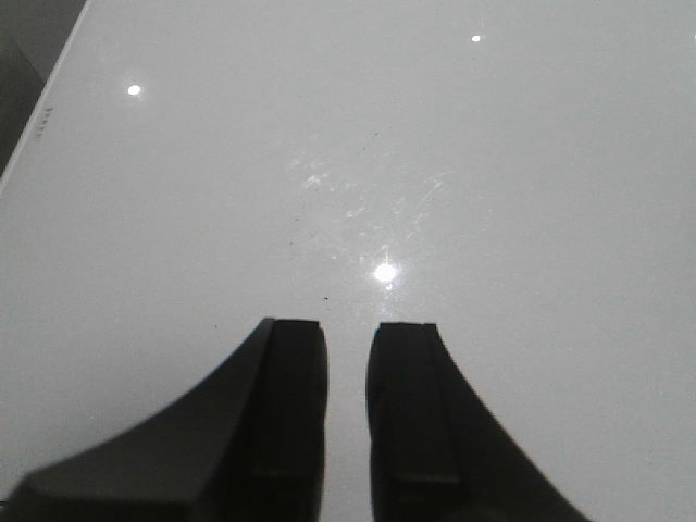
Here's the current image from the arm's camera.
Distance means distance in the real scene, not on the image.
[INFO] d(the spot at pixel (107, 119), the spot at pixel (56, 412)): 27 cm
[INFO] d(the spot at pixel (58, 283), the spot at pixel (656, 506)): 39 cm
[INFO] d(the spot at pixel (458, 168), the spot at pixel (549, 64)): 13 cm
